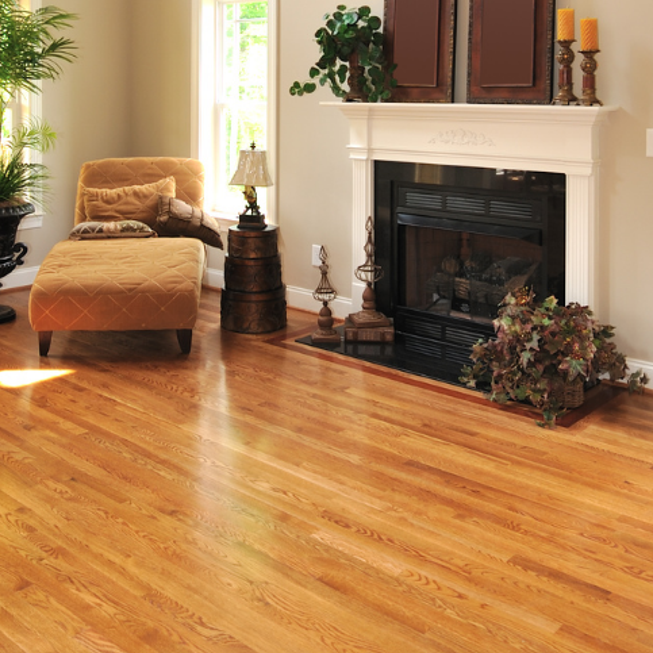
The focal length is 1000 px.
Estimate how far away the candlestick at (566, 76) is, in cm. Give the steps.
Edges: (570, 41), (565, 105)
Real size ≈ 30.5 cm
Apparent size = √((570 − 565)² + (105 − 41)²) = 64 px
Depth = focal length × real size ÷ apparent size = 1000 × 30.5 ÷ 64 = 476.6 cm
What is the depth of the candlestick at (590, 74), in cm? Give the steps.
Edges: (591, 49), (591, 105)
Real size ≈ 26.2 cm
Apparent size = 105 − 49 = 56 px
Depth = focal length × real size ÷ apparent size = 1000 × 26.2 ÷ 56 = 467.9 cm
